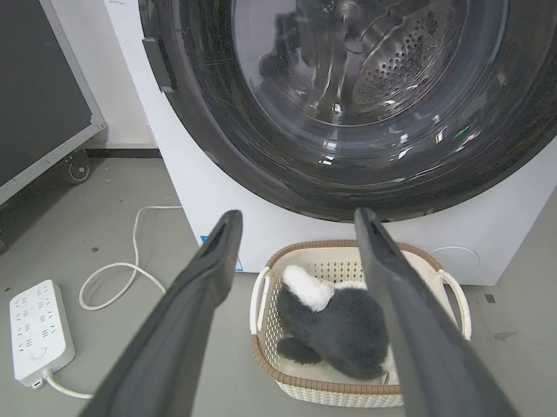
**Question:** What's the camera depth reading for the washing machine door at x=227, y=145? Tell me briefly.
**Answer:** Looks like 15.4 in.

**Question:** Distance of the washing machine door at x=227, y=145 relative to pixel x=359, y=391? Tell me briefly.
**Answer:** Close to 13.9 in.

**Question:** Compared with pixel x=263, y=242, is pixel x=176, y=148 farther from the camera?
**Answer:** no

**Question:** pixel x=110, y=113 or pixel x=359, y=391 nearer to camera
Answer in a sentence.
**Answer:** The nearer one is pixel x=359, y=391.

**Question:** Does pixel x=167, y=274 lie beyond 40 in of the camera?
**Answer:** no

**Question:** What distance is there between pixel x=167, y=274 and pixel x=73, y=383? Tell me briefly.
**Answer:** Estimated: 10.0 in.

